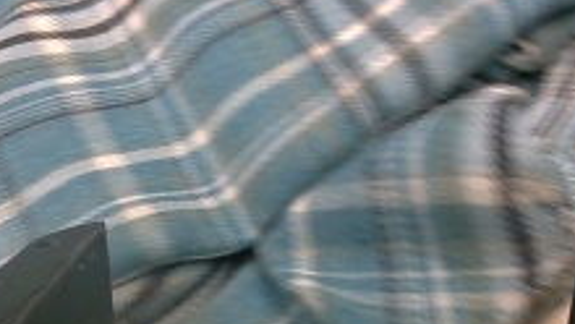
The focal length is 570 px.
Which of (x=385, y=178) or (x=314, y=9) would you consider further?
(x=314, y=9)

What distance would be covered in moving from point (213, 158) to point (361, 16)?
0.167ft

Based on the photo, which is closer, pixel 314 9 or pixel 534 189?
pixel 534 189

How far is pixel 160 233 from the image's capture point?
0.13 m

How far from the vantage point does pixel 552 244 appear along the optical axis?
0.11m

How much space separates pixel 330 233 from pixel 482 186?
3.3 centimetres

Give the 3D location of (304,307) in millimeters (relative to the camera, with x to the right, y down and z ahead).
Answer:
(4, 31, 118)

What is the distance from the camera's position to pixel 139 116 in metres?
0.14

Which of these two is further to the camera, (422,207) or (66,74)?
(66,74)

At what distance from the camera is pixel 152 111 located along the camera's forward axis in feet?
0.46

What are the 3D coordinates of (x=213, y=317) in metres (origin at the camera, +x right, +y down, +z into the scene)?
(-0.016, 0.034, 0.123)

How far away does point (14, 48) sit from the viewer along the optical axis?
0.15 metres

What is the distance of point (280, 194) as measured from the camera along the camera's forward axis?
13.0 centimetres

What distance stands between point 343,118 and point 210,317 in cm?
5.4

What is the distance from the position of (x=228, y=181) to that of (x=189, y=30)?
0.04m

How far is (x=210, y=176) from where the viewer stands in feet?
0.44

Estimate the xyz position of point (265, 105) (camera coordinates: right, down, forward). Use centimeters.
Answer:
(-0.5, -1.3, 13.8)

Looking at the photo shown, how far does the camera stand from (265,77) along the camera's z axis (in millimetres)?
141

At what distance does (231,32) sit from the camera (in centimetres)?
14.8

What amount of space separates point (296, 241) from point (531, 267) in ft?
0.16

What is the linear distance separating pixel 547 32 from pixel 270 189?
0.08m
